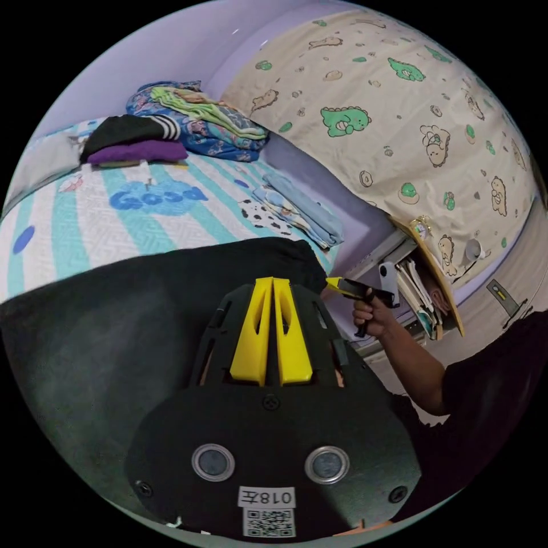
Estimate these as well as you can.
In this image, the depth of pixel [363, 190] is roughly 0.74 m.
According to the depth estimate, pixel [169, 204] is 0.31 m from the camera.
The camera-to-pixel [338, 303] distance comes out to 1.15 m.
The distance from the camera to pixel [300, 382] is 0.06 m.
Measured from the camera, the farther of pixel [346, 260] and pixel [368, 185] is pixel [346, 260].
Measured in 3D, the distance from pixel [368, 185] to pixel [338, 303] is 0.83 m.
